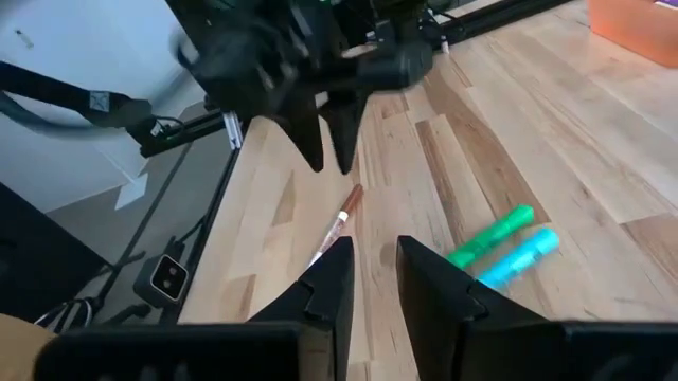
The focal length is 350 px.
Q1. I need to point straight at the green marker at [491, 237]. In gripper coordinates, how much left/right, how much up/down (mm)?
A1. Go 121mm right and 93mm down.

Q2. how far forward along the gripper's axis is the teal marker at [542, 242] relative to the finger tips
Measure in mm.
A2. Around 161mm forward.

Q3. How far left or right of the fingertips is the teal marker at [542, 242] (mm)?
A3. From here, 157mm right.

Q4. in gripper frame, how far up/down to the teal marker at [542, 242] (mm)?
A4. Go 88mm down.

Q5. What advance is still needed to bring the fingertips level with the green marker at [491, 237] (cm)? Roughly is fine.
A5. Something like 18cm.

